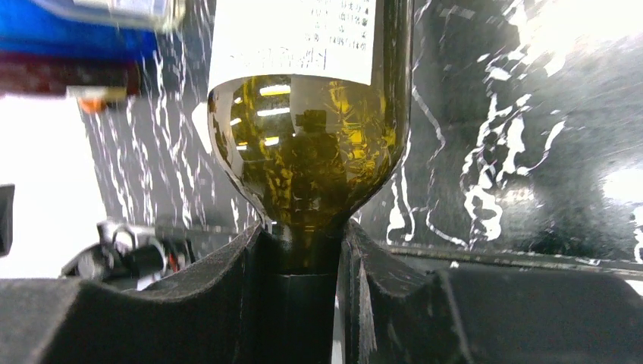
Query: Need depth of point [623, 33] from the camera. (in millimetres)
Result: 189 millimetres.
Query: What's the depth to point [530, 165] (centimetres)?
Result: 23.1 centimetres.
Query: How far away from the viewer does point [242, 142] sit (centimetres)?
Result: 9.8 centimetres.
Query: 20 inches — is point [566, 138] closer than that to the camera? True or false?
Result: True.
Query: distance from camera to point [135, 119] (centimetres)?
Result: 57.9 centimetres.
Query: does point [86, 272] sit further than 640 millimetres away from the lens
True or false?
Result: False.
